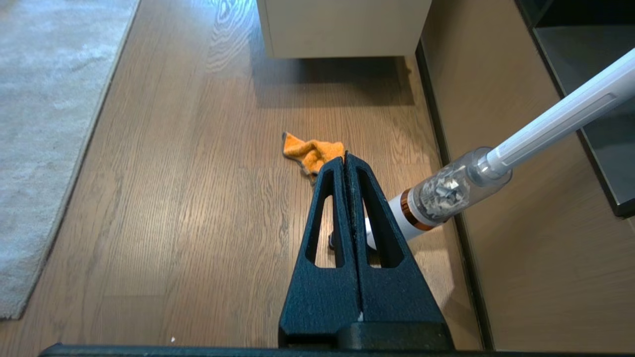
Estimate, in the real 3D scene, the distance from point column 575, row 267 to point column 134, row 272. Use centimetres. -> about 77.1 centimeters
In terms of distance from the camera, does point column 438, row 142 exceed point column 203, row 24? -> no
In terms of distance to the camera, which is greater: point column 385, row 53 or point column 575, row 267? -> point column 385, row 53
